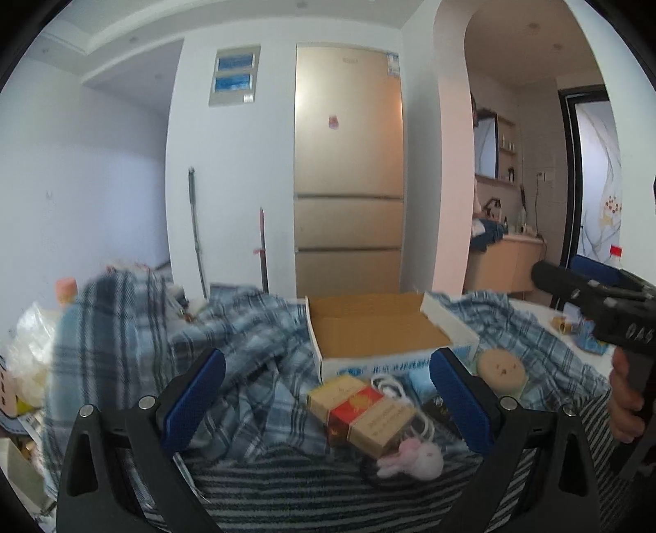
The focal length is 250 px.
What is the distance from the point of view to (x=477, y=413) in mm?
64

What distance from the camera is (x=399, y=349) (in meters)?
0.365

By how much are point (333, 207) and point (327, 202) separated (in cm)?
3.5

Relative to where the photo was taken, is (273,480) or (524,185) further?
(524,185)

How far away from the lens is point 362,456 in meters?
0.179

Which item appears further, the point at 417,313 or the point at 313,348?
the point at 417,313

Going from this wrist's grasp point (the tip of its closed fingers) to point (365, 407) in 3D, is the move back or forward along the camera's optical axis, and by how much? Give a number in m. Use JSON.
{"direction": "forward", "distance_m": 0.070}

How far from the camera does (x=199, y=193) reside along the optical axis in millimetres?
1475

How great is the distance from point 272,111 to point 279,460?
1752 mm

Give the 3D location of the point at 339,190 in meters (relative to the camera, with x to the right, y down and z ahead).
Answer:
(0.053, -0.390, 1.095)

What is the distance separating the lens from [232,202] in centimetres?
152.6

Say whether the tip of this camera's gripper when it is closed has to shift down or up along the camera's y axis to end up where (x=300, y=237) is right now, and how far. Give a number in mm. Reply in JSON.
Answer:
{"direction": "up", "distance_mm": 216}

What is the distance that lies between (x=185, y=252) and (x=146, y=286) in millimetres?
1703

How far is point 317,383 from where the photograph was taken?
29.4 centimetres

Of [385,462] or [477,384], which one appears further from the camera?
[385,462]

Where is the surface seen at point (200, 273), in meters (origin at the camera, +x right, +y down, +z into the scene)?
(-0.908, -0.021, 1.633)

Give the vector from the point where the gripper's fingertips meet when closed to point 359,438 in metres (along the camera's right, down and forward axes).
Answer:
(0.026, 0.098, 0.044)

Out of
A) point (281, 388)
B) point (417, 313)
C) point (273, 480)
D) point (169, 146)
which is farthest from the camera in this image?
point (169, 146)

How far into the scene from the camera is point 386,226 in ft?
3.830

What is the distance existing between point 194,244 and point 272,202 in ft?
2.044

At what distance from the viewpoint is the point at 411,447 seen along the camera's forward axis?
152 mm

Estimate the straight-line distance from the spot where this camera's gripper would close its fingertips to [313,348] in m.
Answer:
0.196

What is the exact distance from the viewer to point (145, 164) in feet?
8.167

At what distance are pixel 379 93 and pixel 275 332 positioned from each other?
1177 mm

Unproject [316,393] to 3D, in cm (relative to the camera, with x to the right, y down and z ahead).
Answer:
(-1.1, 10.9, 21.7)

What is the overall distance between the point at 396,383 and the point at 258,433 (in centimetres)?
17.2

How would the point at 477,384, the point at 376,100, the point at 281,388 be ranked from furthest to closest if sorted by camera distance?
the point at 376,100
the point at 281,388
the point at 477,384
